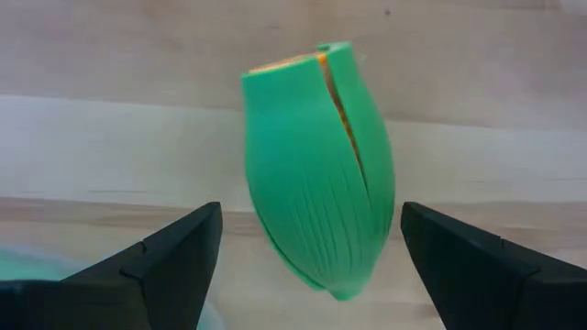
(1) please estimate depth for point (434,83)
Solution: Around 4.6 in.
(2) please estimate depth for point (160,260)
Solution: Around 2.5 in.
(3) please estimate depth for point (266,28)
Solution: Around 4.4 in.
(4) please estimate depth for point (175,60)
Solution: Around 4.5 in.
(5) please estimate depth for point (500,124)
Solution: Around 4.7 in.
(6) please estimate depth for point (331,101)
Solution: Around 3.0 in.
